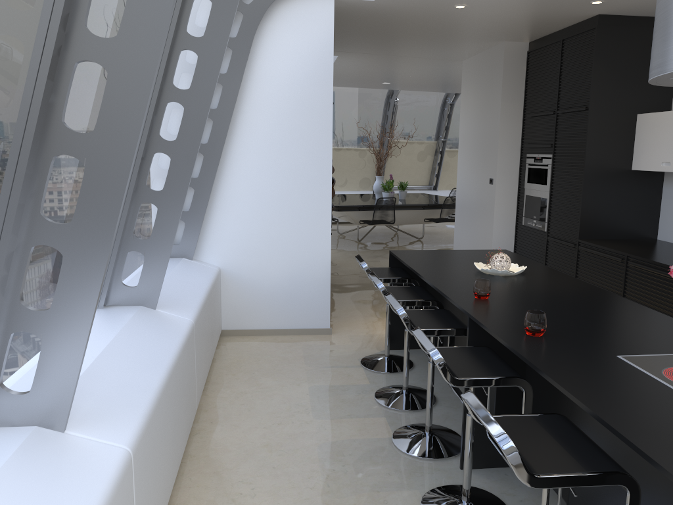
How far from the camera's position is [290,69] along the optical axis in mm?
4913

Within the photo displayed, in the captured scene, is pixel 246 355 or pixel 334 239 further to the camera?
pixel 334 239

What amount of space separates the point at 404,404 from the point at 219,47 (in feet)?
8.11

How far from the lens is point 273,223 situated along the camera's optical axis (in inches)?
202

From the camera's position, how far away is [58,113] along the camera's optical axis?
1791 mm

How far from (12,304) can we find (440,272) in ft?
8.87

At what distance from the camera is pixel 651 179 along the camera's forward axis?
5.56m

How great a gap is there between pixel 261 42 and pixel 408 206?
5776 millimetres

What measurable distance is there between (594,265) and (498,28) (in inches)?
101

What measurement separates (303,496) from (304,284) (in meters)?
2.57

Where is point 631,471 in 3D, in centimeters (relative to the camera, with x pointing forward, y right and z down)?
(217, 110, 81)

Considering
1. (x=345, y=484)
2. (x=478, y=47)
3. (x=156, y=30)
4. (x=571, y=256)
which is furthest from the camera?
(x=478, y=47)

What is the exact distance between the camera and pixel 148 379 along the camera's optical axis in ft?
8.41

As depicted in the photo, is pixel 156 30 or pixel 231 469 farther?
pixel 231 469

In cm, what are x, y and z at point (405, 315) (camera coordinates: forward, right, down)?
(303, 36, 33)

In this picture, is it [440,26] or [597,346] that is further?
[440,26]

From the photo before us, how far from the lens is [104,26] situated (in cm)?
215

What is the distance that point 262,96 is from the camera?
4930 mm

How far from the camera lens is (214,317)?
4644mm

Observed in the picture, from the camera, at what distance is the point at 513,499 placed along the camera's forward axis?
9.29ft

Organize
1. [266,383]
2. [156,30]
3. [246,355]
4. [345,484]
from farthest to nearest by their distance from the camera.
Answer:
[246,355] → [266,383] → [345,484] → [156,30]

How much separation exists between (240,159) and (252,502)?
3014 mm

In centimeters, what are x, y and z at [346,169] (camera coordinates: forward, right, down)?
(1356, 22, -193)
